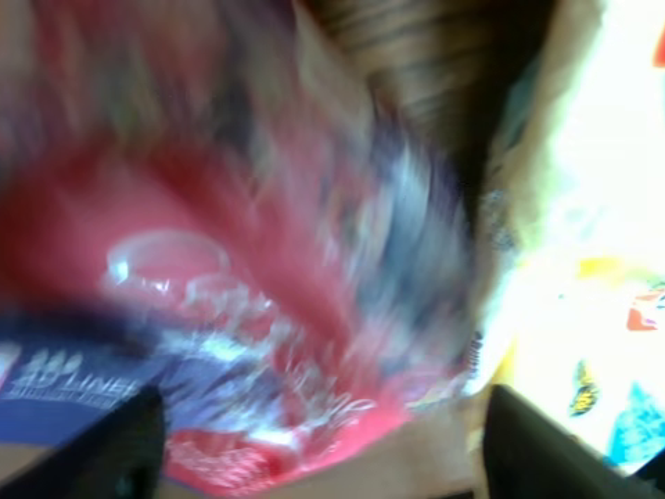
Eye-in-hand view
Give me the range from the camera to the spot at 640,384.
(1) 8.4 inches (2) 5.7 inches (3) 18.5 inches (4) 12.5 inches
(2)

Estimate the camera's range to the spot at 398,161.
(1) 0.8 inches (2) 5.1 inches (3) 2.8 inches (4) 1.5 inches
(3)

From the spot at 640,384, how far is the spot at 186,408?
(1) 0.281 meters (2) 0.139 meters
(2)

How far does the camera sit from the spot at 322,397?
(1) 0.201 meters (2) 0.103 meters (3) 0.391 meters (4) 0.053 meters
(2)

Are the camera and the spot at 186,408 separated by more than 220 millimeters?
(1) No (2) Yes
(1)

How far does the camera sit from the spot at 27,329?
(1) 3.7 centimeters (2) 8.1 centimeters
(2)

